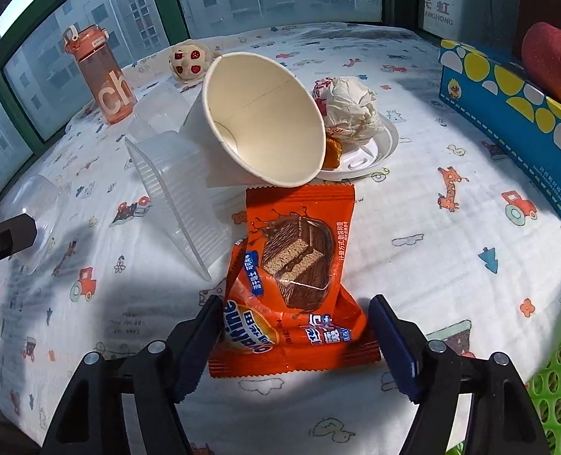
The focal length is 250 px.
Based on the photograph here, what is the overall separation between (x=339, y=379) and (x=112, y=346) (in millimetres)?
152

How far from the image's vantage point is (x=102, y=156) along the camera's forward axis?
0.292m

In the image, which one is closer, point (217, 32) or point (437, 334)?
point (437, 334)

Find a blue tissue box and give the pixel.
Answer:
(522,124)

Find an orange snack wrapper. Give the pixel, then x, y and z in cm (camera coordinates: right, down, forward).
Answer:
(295, 279), at (0.7, 2.4, 11.0)

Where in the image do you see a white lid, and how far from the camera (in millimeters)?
[378,152], 178 millimeters

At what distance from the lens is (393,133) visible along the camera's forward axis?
0.555 feet

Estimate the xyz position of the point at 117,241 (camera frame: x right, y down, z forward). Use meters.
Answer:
(-0.146, 0.011, 0.183)

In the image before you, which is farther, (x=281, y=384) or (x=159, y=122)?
(x=159, y=122)

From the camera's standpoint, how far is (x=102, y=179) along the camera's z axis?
251mm

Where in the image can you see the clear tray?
[180, 200]

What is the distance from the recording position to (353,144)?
0.167 meters

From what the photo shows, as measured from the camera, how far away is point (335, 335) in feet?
0.322

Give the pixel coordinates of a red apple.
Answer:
[555, 60]

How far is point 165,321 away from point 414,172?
0.208 m

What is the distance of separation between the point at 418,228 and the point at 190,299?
0.495 ft

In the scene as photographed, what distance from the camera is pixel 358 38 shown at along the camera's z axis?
0.423 metres

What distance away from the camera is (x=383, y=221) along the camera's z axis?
0.483 ft

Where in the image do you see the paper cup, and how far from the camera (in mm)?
(264, 120), 131 mm

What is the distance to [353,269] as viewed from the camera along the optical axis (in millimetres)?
133

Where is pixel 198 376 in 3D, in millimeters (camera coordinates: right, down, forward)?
(-31, 55, 75)

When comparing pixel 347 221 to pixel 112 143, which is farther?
pixel 112 143

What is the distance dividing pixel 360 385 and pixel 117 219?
0.237 metres
